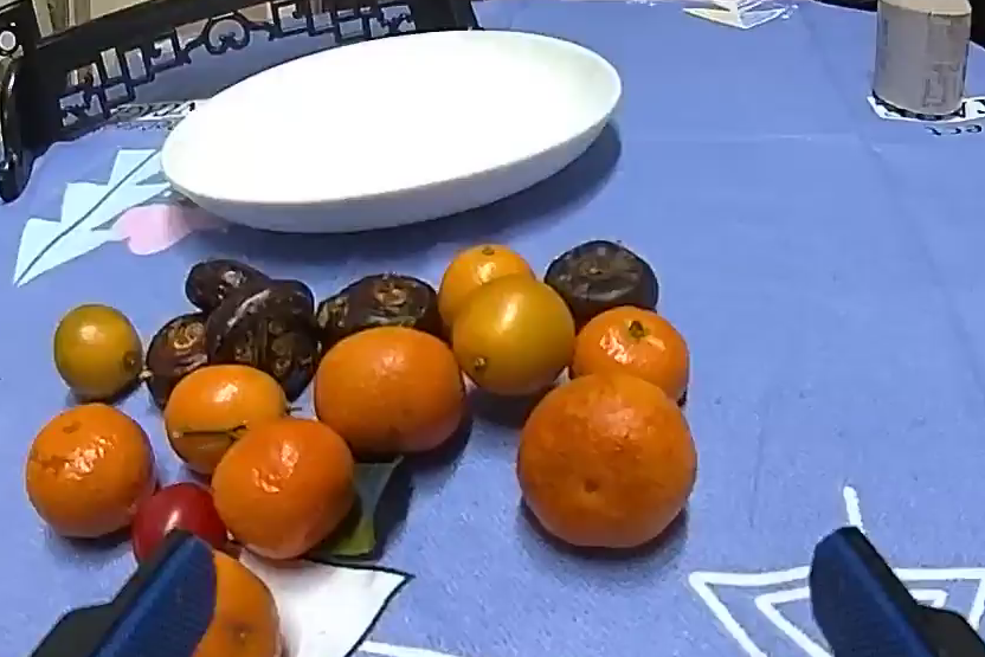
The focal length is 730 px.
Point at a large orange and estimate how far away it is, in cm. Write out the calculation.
Location: (606, 462)
Opposite edges: (607, 366), (607, 551)
Apparent span = 551 - 366 = 185 px
Physical span ~ 4.7 cm
Depth = focal length * physical span / apparent span = 730 * 4.7 / 185 = 18.5 cm
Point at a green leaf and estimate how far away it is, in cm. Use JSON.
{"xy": [369, 509], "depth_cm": 18.8}
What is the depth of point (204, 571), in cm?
10.4
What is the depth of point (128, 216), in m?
0.38
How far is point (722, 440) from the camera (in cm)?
21.7
